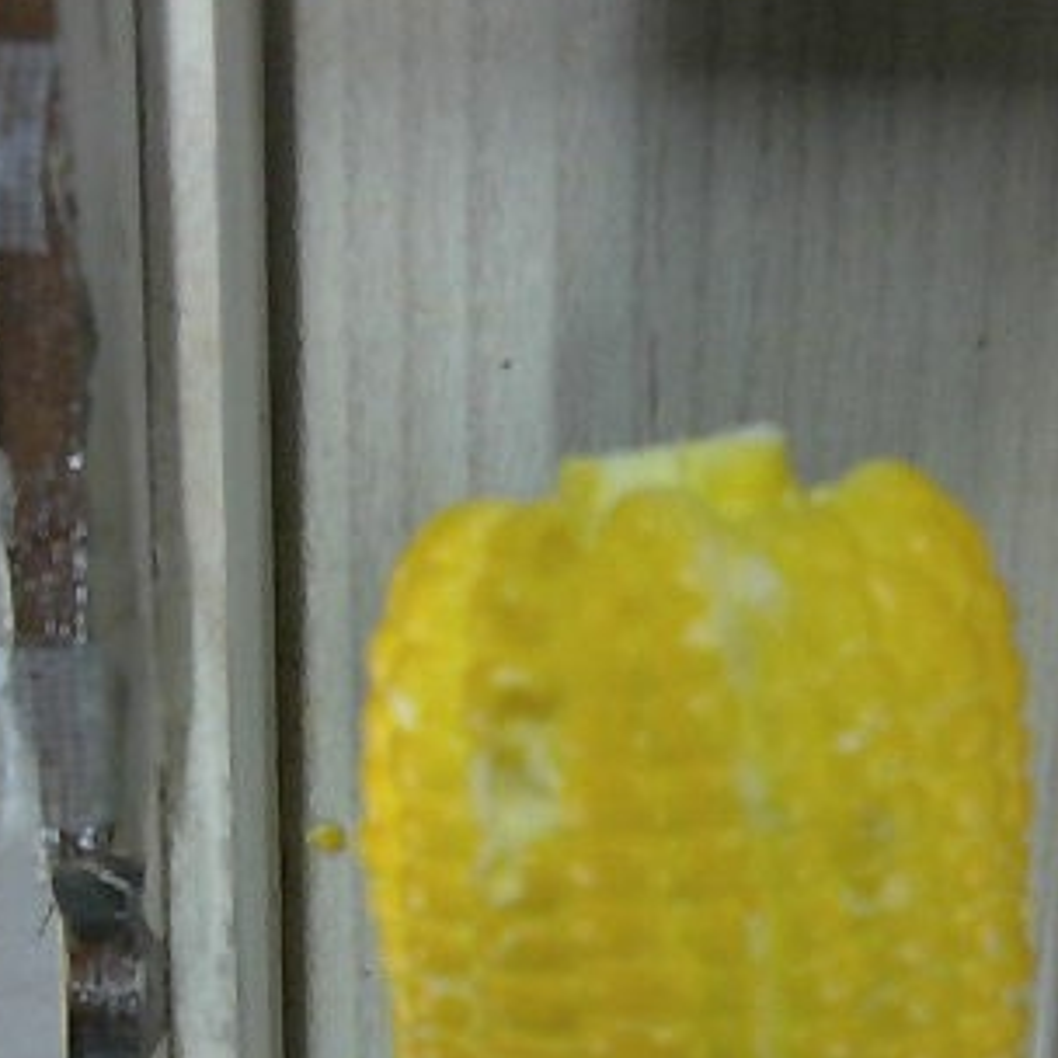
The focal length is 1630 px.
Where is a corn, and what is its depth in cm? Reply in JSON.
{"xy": [694, 774], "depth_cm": 11.0}
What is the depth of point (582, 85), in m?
0.21
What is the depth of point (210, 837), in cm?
20.0
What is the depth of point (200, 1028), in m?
0.21
